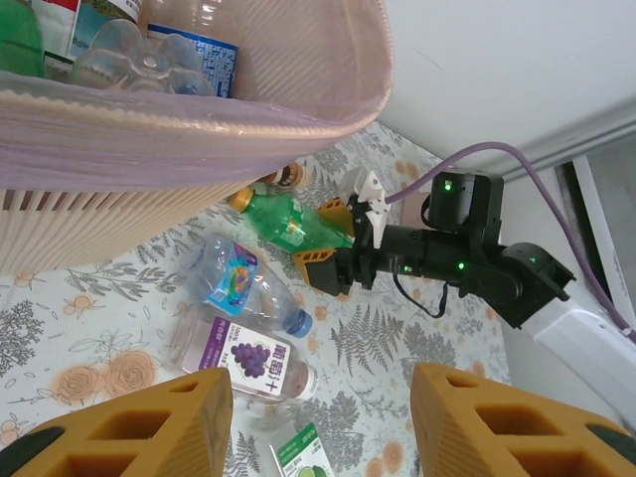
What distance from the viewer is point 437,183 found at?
1.355 feet

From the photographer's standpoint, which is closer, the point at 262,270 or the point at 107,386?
the point at 107,386

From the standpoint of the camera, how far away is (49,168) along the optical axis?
0.351ft

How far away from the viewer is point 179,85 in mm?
177

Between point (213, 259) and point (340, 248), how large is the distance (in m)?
0.142

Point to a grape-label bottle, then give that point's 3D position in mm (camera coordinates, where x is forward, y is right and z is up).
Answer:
(239, 358), at (378, -71, -116)

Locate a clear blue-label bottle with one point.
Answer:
(234, 283)

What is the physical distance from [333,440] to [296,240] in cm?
24.6

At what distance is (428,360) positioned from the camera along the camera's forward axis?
2.084 feet

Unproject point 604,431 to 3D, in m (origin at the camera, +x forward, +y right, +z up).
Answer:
(0.060, 0.045, -0.030)

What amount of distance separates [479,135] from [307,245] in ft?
2.008

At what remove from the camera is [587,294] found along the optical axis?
37.2 centimetres

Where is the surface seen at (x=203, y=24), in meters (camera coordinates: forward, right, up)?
(0.249, -0.071, 0.138)

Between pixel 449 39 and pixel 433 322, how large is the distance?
0.468 m

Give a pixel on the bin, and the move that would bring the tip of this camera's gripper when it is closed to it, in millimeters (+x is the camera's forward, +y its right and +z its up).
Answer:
(199, 129), offset (14, -33, 65)

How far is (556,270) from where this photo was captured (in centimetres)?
38.0

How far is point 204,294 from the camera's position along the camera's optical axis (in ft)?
1.209

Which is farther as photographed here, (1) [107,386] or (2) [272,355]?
(2) [272,355]

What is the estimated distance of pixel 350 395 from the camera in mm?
507
